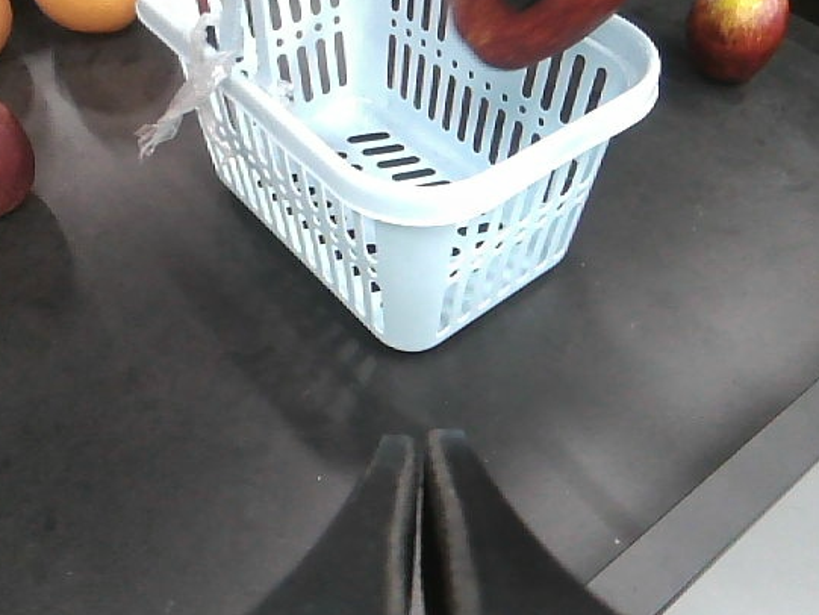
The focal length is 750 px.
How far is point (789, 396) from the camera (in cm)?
43.6
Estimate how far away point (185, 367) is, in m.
0.435
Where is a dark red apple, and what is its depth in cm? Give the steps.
Pixel: (509, 37)
Endpoints: (453, 17), (607, 17)
Span in the image = 607 - 453 = 154 px
Actual span ~ 6.7 cm
Depth = focal length * actual span / span in the image = 750 * 6.7 / 154 = 32.6 cm
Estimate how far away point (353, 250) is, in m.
0.399
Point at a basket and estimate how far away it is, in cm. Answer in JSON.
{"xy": [442, 203], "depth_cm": 32.5}
